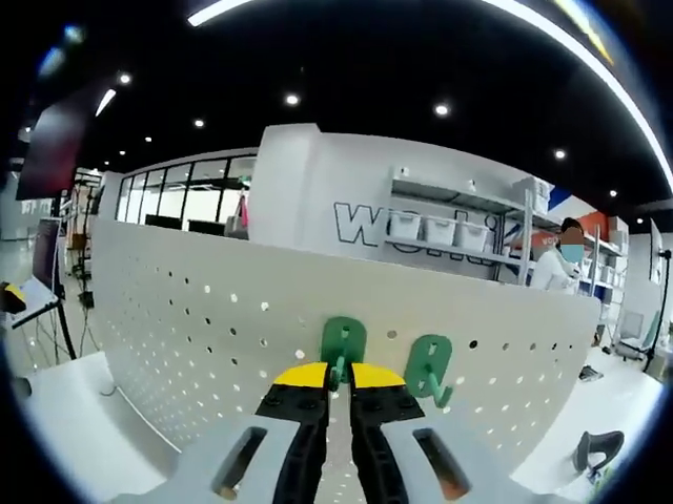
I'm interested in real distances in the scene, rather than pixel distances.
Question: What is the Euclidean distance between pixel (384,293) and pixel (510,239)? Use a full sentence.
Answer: Measured point to point, pixel (384,293) and pixel (510,239) are 2933 millimetres apart.

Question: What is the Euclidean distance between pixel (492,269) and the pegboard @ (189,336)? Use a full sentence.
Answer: Measured point to point, pixel (492,269) and the pegboard @ (189,336) are 2857 millimetres apart.

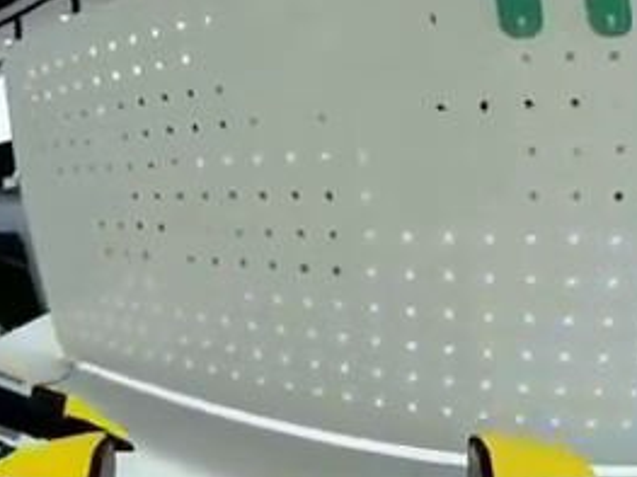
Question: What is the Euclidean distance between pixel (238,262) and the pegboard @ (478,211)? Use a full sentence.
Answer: Measured point to point, pixel (238,262) and the pegboard @ (478,211) are 180 millimetres apart.

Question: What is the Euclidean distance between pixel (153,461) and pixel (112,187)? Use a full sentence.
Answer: Measured point to point, pixel (153,461) and pixel (112,187) are 237 millimetres apart.

